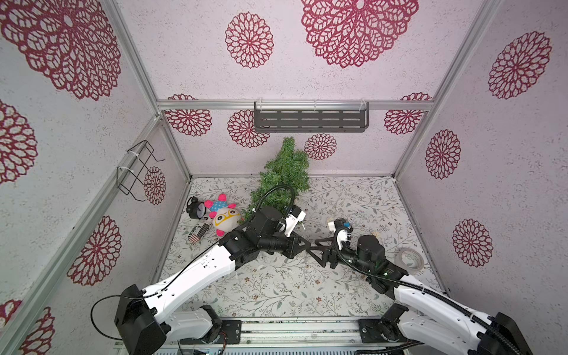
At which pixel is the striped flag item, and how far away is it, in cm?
(196, 233), 96.6 cm
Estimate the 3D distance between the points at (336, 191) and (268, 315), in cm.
68.0
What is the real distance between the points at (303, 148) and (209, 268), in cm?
84.6
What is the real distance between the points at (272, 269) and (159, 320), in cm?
52.3
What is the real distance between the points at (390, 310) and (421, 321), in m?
0.10
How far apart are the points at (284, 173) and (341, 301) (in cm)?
54.1
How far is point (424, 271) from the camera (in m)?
0.89
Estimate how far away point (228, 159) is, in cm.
118.9
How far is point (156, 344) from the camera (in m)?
0.44
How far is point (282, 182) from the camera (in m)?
0.93
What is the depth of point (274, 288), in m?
0.85
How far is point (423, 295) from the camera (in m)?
0.52
